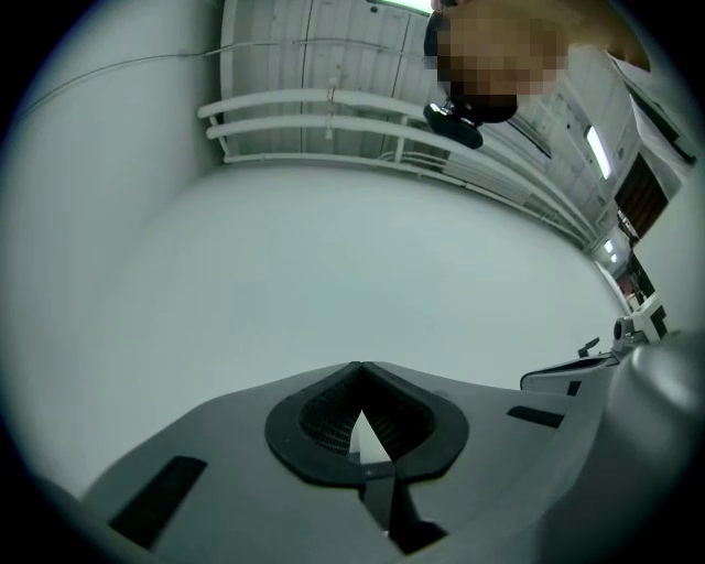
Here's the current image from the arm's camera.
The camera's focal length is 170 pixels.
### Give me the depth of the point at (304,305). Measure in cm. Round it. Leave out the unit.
38

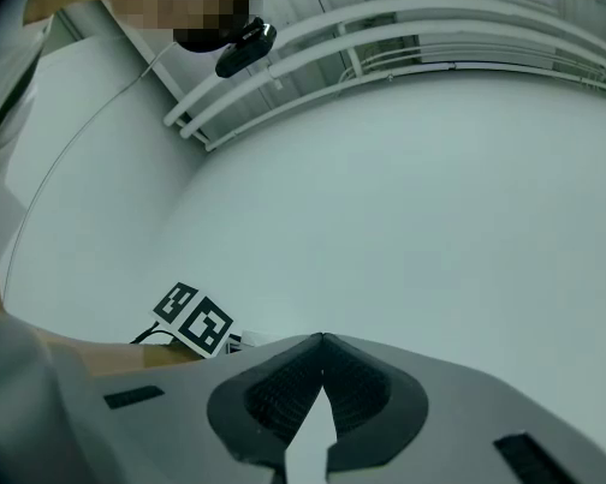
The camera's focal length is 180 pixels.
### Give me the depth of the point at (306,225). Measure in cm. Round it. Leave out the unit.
51

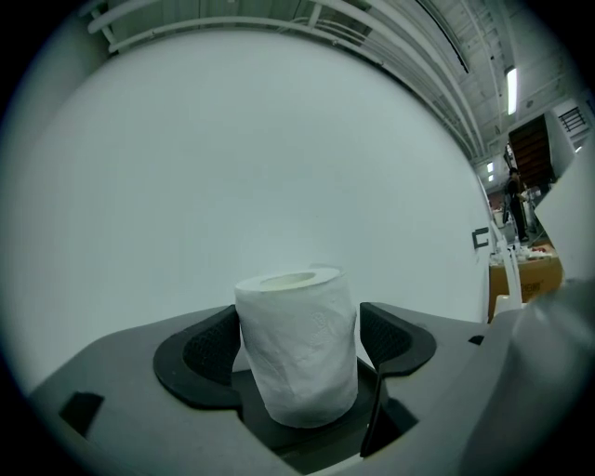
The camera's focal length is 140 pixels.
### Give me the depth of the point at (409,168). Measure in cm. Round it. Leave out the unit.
28

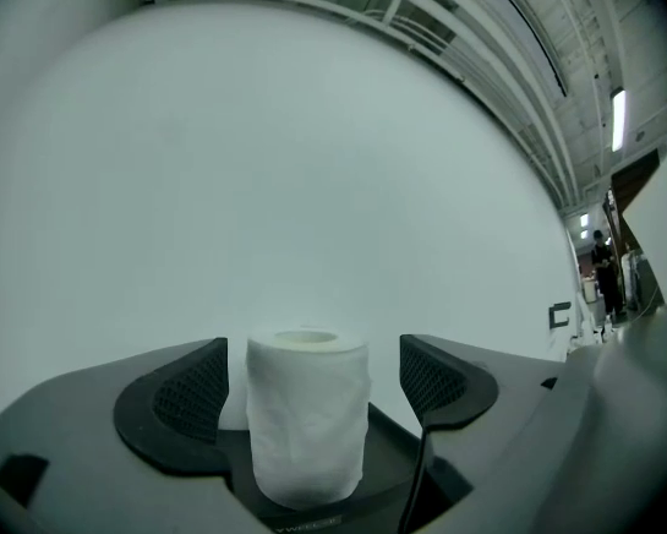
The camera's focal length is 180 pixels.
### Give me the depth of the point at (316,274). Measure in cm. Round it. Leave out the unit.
19

